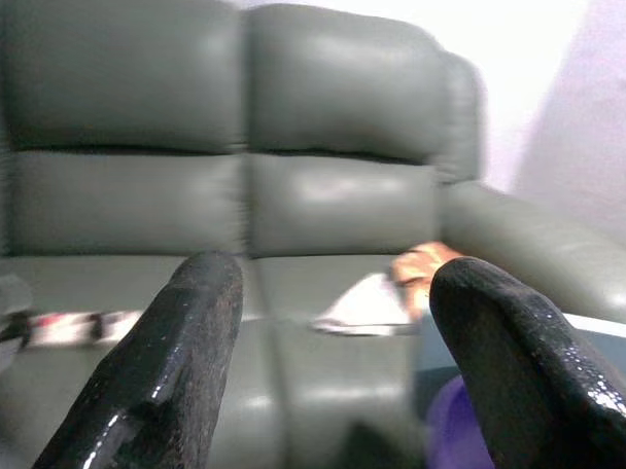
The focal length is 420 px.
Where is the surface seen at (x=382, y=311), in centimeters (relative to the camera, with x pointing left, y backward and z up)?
(-14.0, -84.1, -15.5)

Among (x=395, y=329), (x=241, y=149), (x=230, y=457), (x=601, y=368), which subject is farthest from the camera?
(x=241, y=149)

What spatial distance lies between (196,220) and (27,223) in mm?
341

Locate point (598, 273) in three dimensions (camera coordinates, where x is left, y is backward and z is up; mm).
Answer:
(-582, -850, -79)

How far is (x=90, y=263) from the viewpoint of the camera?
0.849m

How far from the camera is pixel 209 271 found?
87 millimetres

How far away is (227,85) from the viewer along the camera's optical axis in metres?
0.923

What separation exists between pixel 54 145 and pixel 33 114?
69 millimetres

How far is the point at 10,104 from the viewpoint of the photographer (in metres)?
0.847

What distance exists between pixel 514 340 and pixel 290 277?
849 mm

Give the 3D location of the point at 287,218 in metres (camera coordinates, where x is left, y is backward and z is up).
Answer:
(0.059, -0.978, 0.037)

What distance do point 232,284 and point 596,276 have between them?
96.3 cm

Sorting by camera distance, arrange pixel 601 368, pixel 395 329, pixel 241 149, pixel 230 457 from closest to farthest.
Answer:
pixel 601 368, pixel 230 457, pixel 395 329, pixel 241 149

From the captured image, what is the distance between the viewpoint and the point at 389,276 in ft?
3.117

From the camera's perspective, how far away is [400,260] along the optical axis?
0.954 meters

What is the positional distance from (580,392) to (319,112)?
0.959 metres

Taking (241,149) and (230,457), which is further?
(241,149)

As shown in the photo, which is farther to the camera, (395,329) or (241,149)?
(241,149)

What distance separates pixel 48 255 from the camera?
86.5 cm

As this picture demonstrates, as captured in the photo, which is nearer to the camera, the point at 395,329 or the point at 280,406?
the point at 280,406

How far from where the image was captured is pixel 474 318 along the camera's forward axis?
8.3 cm

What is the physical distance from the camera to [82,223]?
0.871 meters

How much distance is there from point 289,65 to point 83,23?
42.7cm
